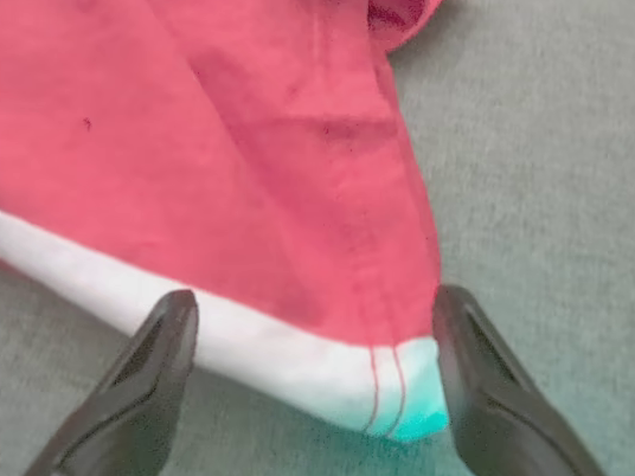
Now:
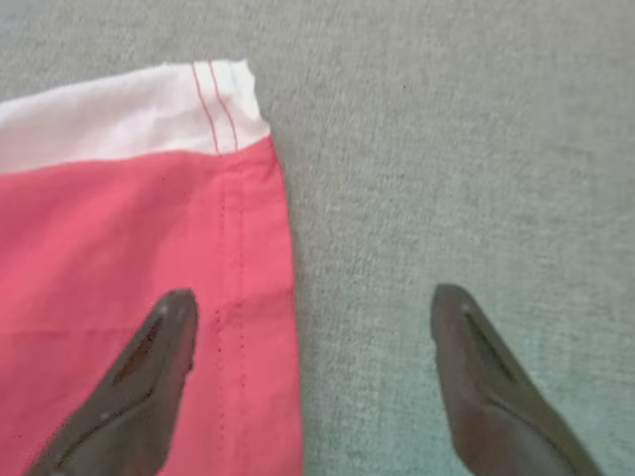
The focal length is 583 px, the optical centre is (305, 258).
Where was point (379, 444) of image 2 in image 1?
out of view
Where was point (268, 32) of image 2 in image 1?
out of view
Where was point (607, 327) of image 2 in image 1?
out of view
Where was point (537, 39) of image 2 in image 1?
out of view
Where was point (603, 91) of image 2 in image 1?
out of view
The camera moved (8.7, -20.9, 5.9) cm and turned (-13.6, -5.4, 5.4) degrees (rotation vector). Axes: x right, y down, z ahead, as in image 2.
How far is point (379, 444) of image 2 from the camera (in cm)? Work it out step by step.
In image 1: out of view, so can't triangulate
Depth ≈ 13.2 cm
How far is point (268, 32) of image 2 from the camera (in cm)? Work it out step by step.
In image 1: out of view, so can't triangulate
Depth ≈ 19.7 cm
